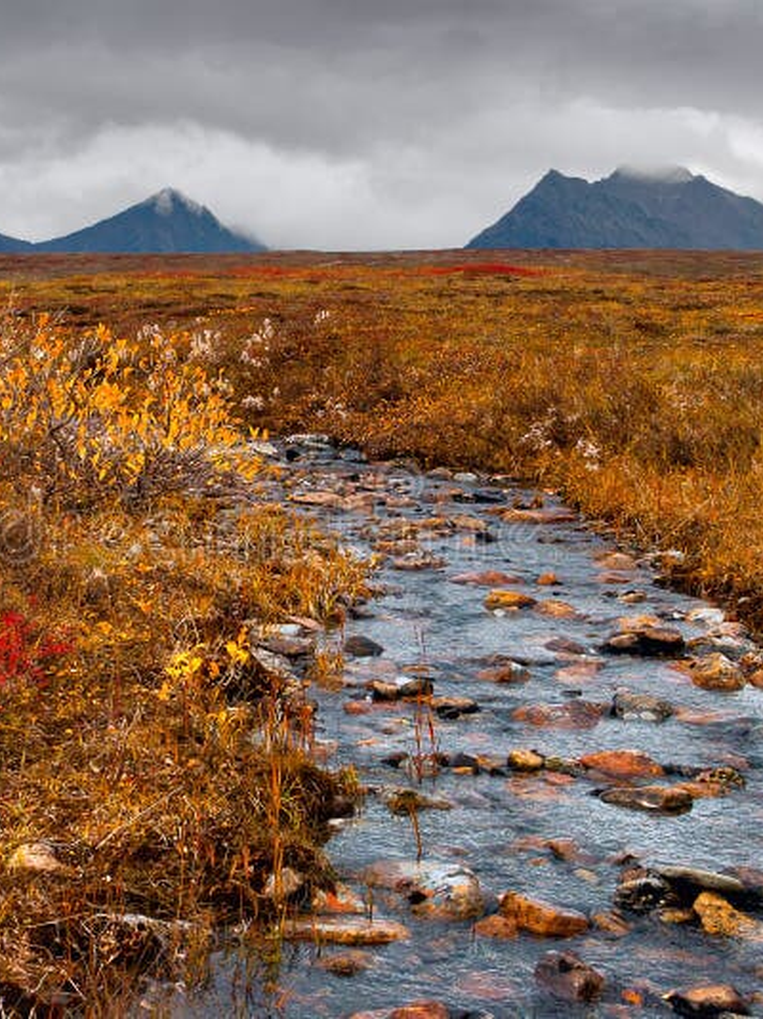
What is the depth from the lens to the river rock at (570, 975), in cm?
463.3
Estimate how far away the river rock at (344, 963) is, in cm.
477.7
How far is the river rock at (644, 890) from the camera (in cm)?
534.0
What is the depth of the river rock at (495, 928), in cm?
505.9
